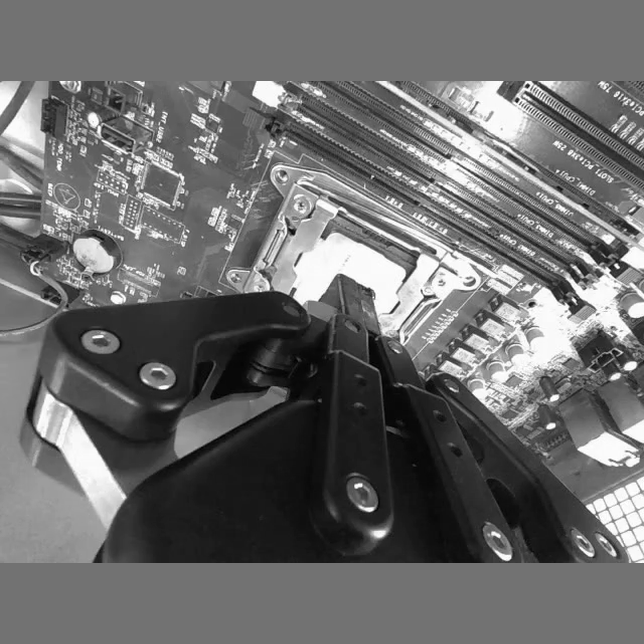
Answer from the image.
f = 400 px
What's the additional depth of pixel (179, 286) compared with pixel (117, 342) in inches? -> 5.2 in
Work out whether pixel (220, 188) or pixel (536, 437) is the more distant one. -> Pixel (536, 437)
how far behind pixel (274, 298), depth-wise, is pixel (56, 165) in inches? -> 2.5 in
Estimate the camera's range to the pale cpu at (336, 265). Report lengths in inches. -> 7.0 in
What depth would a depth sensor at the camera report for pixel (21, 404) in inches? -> 6.8 in
